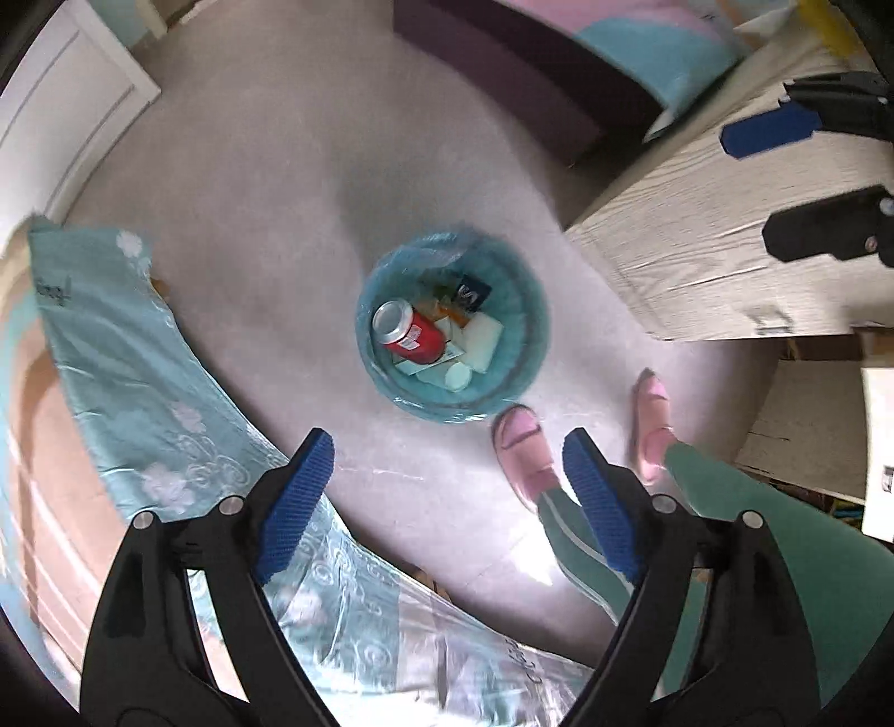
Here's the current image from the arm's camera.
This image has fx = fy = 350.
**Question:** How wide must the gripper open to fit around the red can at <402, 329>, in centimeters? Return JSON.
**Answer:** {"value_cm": 6.1}

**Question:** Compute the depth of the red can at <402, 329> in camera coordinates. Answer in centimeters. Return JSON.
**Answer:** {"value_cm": 43.7}

